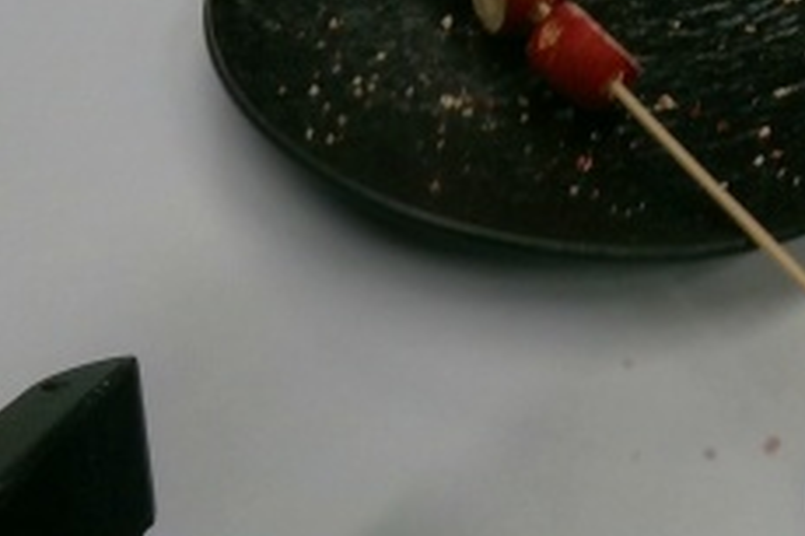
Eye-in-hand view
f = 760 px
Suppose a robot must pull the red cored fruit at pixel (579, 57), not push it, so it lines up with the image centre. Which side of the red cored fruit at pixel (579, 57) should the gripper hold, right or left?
left
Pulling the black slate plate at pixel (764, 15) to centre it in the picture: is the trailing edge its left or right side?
right
